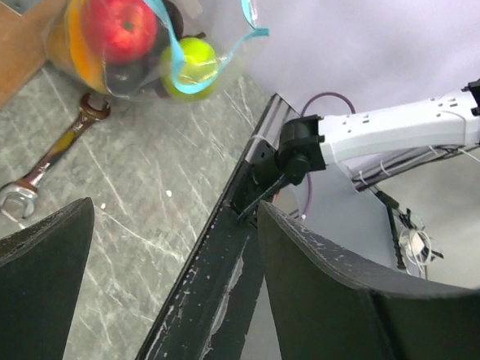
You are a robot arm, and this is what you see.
If the red apple is the target, is a rightward correction in the camera view the wrong move?
=> yes
Moving sideways, through which edge could the red apple leave the frame only after the longer trip: right or left?
=> right
